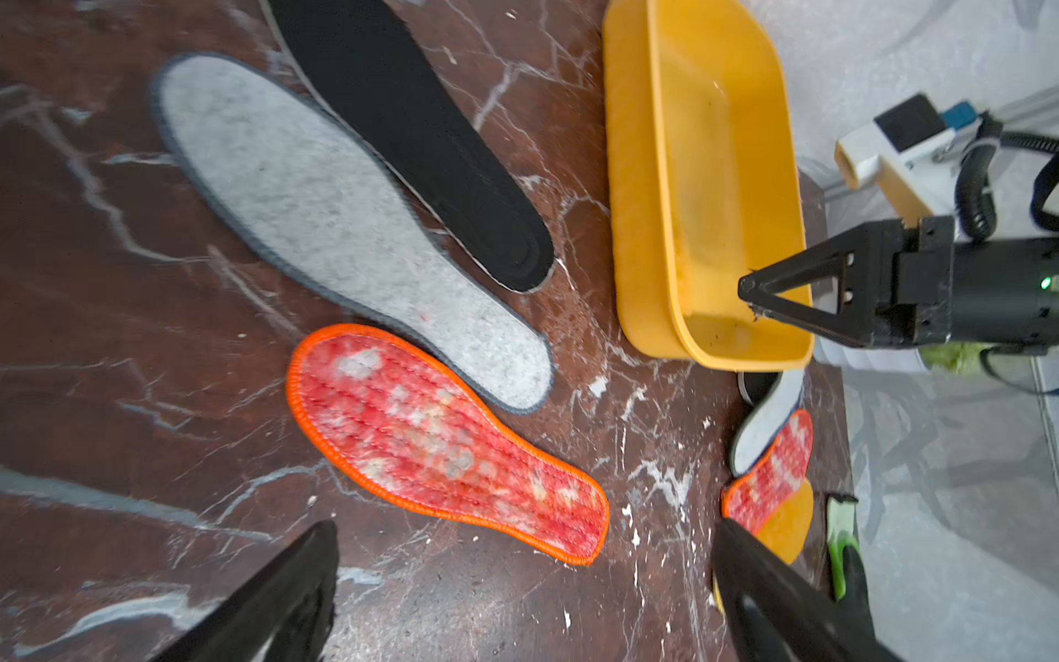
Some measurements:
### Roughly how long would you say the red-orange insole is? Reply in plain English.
Physically, the red-orange insole is about 9.0 inches in length.

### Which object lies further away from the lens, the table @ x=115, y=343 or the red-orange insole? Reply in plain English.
When the table and the red-orange insole are compared by camera distance, the farther is the red-orange insole.

